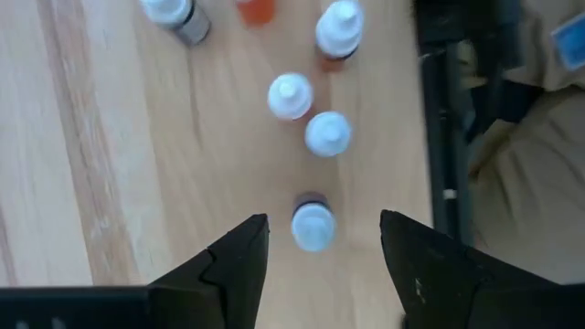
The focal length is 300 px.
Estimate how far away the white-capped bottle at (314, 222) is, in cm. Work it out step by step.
True size: about 1.8 cm
Endpoints: (292, 217), (336, 228)
Apparent size = sqrt((336 - 292)^2 + (228 - 217)^2) = 45 px
Distance = focal length * true size / apparent size = 300 * 1.8 / 45 = 12.0 cm
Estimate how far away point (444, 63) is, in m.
0.14
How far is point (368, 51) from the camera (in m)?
0.14
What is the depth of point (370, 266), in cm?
15.5
